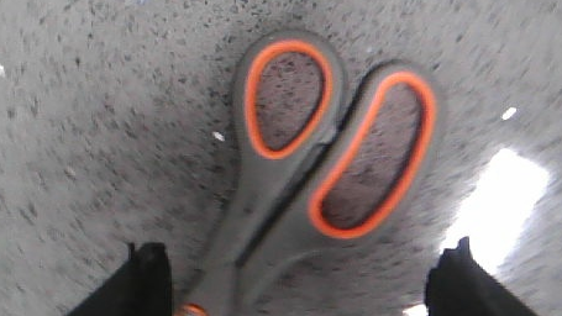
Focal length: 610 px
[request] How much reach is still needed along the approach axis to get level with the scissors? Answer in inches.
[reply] 3.5 inches.
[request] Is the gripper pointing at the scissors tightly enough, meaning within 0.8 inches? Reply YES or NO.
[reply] NO.
